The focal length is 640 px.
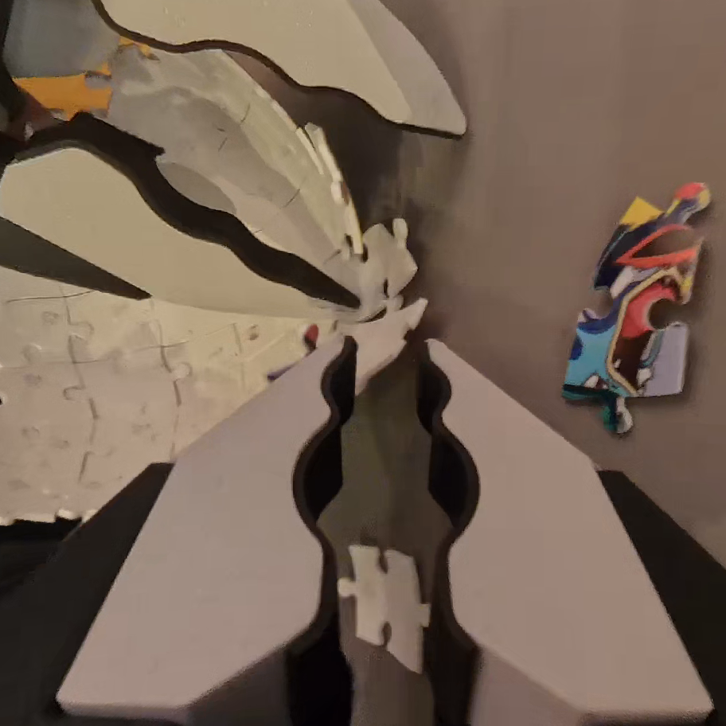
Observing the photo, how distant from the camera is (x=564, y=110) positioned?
14.0cm

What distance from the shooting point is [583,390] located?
0.408 feet

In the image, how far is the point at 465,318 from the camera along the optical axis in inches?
6.24

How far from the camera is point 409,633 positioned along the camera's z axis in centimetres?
16.1

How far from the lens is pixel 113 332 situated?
0.227 meters

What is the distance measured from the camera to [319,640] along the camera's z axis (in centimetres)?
6.9

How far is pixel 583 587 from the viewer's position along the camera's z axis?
0.243ft
